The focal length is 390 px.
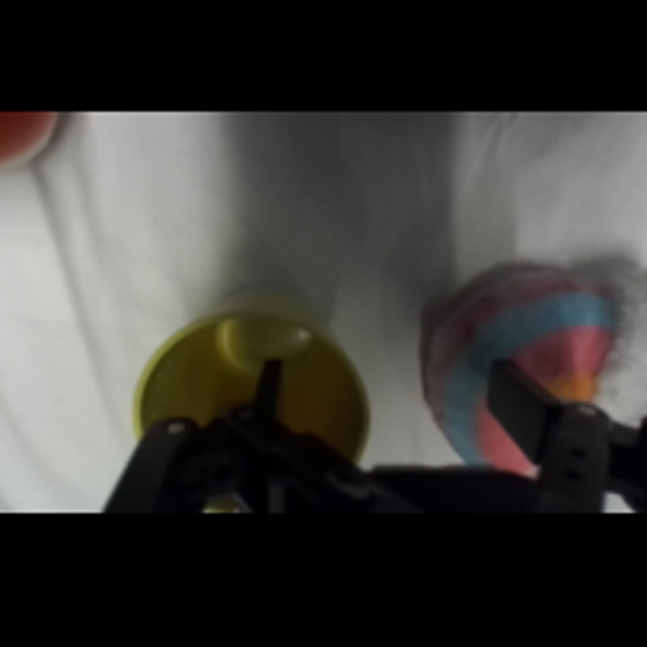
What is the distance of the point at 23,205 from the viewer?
7.15 inches

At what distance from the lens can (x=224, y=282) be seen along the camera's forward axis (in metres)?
0.196

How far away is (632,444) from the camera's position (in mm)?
109

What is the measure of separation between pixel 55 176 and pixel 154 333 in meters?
0.086

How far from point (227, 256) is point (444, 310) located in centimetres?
11.6

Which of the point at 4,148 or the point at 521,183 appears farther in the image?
the point at 521,183

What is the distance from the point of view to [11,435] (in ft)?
0.714

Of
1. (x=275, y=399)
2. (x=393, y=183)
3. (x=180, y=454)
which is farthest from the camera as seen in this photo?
(x=393, y=183)

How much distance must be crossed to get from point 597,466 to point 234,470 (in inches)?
3.52

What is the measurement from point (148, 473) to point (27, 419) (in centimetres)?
18.0

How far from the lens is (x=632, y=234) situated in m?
0.197

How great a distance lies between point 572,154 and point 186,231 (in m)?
0.190

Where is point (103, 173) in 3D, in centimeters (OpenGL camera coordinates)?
(-10.4, 7.1, -17.9)

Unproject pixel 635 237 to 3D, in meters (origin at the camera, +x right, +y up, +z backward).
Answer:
(0.159, 0.044, -0.197)

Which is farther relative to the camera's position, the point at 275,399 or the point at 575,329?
the point at 575,329

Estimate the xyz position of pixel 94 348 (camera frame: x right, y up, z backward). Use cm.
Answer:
(-12.2, -1.4, -20.4)

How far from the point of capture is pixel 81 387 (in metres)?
0.210

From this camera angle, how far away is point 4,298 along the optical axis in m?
0.195

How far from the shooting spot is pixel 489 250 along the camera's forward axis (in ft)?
0.643

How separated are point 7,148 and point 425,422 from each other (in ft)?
0.762

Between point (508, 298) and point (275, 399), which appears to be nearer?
point (275, 399)

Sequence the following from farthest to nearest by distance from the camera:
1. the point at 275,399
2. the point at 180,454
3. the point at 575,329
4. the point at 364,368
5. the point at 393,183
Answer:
the point at 364,368, the point at 393,183, the point at 575,329, the point at 275,399, the point at 180,454

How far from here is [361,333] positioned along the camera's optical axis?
0.678ft
